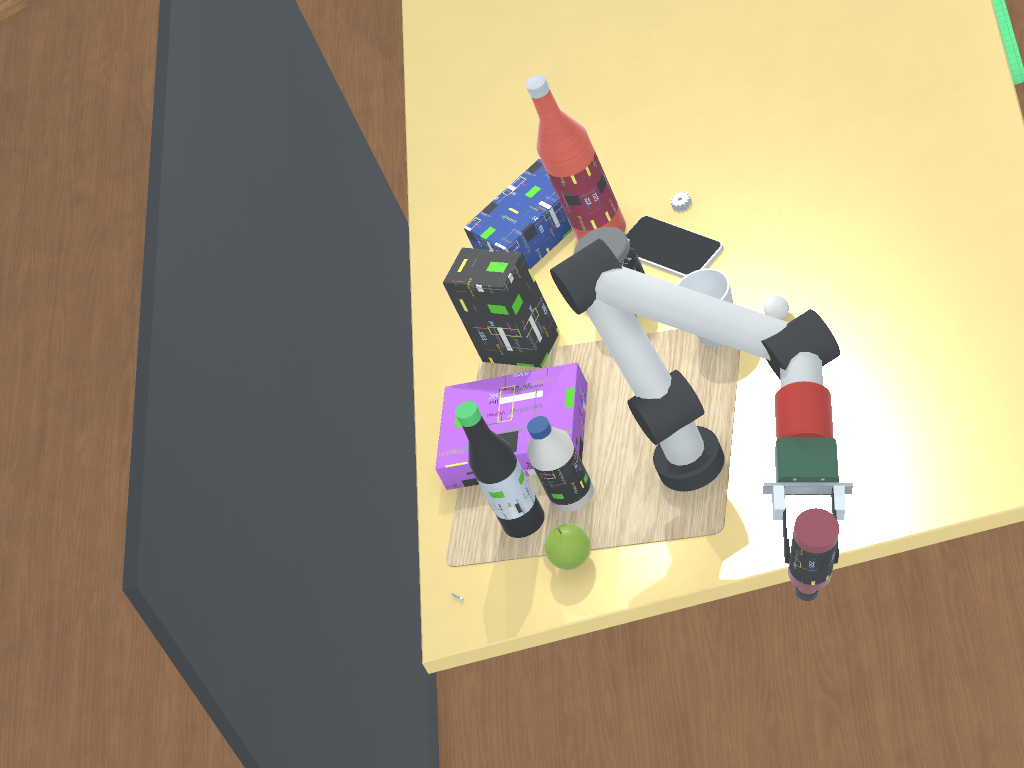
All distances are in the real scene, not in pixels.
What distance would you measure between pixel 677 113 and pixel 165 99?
77.1 centimetres

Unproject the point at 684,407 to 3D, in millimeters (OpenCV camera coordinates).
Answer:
(224, 31, 3787)

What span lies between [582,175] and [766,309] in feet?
1.14

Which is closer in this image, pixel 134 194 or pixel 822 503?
pixel 822 503

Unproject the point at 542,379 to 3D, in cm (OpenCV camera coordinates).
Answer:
(4.2, -0.6, 404.1)

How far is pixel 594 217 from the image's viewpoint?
13.816ft

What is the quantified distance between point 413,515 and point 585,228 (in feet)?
3.42

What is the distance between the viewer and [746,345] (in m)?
3.67

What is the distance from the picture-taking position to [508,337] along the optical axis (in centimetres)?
409.9

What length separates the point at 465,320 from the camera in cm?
410.9

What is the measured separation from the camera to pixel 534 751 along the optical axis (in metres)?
4.80

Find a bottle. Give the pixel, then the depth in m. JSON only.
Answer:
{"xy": [500, 475], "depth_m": 3.831}

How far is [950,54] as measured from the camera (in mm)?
4283

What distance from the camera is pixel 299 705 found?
4199 millimetres

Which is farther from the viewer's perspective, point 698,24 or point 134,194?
point 134,194

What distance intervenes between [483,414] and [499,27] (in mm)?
901

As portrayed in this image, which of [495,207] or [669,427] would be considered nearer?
[669,427]

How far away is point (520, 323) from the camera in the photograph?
4061mm
